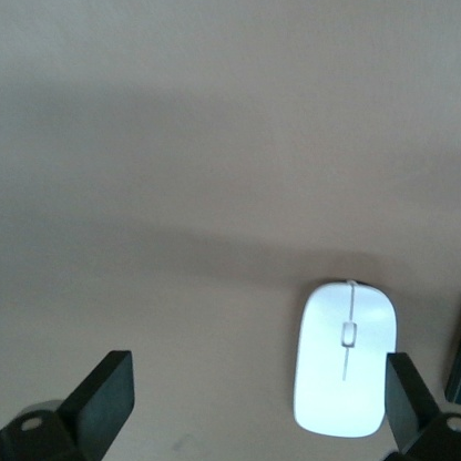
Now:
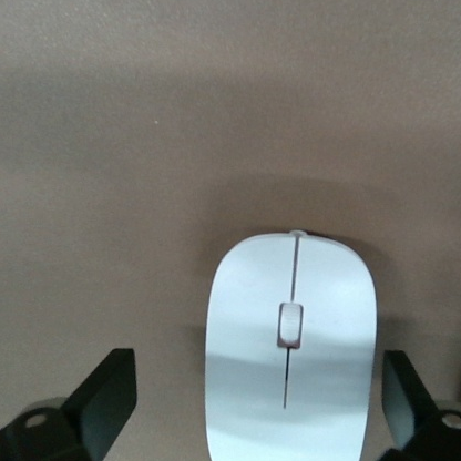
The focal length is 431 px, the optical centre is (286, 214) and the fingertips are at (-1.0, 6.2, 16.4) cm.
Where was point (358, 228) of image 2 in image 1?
[384, 279]
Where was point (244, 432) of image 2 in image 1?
[321, 394]
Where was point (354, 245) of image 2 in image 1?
[383, 290]
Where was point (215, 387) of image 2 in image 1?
[305, 368]
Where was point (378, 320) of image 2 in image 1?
[397, 333]
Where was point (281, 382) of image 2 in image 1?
[342, 365]
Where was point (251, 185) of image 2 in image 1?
[324, 254]
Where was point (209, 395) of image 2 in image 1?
[299, 371]
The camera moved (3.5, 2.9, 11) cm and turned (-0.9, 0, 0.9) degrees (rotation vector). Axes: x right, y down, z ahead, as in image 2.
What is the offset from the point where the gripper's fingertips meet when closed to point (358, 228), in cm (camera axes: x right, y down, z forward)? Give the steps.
In image 1: (384, 279)
Lens distortion: small
Without the rotation = (384, 279) rotated by (0.9, 0, -0.9) degrees = (385, 271)
Shift in y = 271 - 228 = 43 px
Pixels from centre = 271 - 214 = 57 px
Depth = (focal length * move down - pixels from centre * move ahead) / shift = (431 * 2.9 - 57 * 11) / 43 = (1249.9 - 627) / 43 = 622.9 / 43 = 14.5 cm
Right of the camera = (x - centre x) * depth / focal length = (358 - 286) * 14.5 / 431 = 2.4 cm
Down from the camera = (y - centre y) * depth / focal length = (228 - 214) * 14.5 / 431 = 0.5 cm
From the fingertips = (right, down, depth) - fingertips = (2.4, 0.5, 14.5) - (-1.0, 6.2, 16.4) = (3.4, -5.7, -1.9) cm
If I closed now, would that point be between the fingertips? no
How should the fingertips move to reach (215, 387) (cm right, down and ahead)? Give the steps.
In image 1: (305, 368)
Lens distortion: small
Without the rotation = (305, 368) rotated by (0.9, 0, -0.9) degrees = (307, 360)
Shift in x = 307 - 215 = 92 px
Pixels from centre = 307 - 286 = 21 px
Depth = (focal length * move right - pixels from centre * move ahead) / shift = (431 * 3.5 - 21 * 11) / 92 = (1508.5 - 231) / 92 = 1277.5 / 92 = 13.9 cm
Right of the camera = (x - centre x) * depth / focal length = (215 - 286) * 13.9 / 431 = -2.3 cm
Down from the camera = (y - centre y) * depth / focal length = (387 - 214) * 13.9 / 431 = 5.6 cm
From the fingertips = (right, down, depth) - fingertips = (-2.3, 5.6, 13.9) - (-1.0, 6.2, 16.4) = (-1.3, -0.6, -2.5) cm
If I closed now, would that point be between the fingertips? yes
